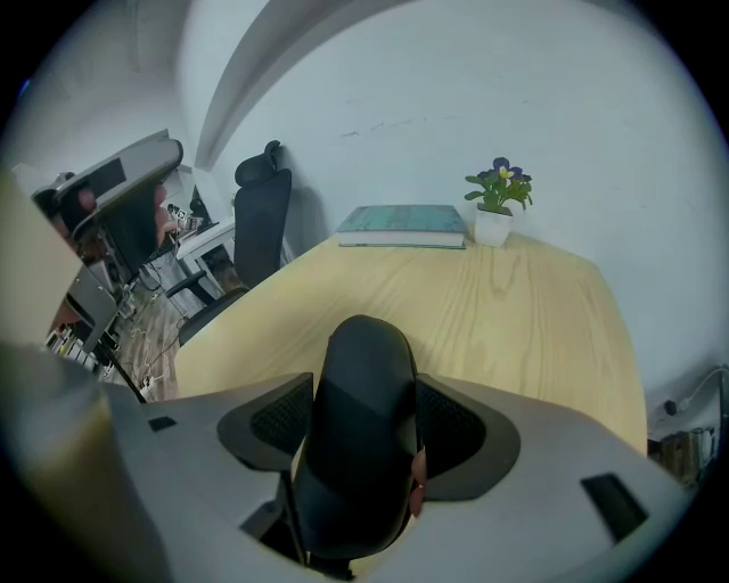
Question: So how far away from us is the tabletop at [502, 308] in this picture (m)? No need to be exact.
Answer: It's 0.18m away.

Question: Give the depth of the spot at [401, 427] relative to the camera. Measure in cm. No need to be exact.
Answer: Approximately 9cm.

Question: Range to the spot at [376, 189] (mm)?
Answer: Approximately 490mm.

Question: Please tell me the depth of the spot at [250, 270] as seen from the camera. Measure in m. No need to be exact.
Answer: 0.82m or so.

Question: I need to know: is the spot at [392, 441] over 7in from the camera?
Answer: No

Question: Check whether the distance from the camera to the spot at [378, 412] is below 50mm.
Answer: No

